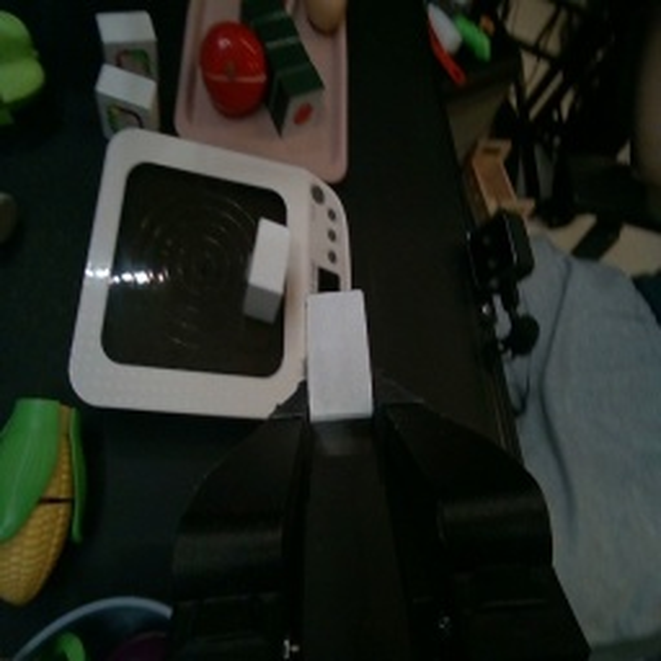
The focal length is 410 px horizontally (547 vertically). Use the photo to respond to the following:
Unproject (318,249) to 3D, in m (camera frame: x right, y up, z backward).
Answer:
(-0.009, 0.047, -0.298)

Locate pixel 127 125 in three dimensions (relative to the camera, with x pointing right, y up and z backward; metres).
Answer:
(-0.146, 0.112, -0.288)

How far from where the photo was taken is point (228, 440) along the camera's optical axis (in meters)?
0.271

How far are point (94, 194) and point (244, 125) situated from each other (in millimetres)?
122

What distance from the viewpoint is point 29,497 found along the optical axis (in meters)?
0.202

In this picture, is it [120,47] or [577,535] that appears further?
[577,535]

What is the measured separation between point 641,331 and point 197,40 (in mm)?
563

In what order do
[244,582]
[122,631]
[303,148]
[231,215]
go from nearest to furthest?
1. [244,582]
2. [122,631]
3. [231,215]
4. [303,148]

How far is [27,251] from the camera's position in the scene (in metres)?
0.265

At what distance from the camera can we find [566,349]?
1.547ft

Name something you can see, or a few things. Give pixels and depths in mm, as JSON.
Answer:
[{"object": "stove", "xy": [153, 362], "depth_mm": 241}]

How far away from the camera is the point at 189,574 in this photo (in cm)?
7.0

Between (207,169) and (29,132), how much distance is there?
13.0 cm

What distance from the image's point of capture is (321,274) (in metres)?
0.293

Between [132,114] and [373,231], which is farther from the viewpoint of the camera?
[373,231]

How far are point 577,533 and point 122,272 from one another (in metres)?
0.442

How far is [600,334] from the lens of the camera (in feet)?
1.602

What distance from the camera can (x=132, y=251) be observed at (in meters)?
0.254
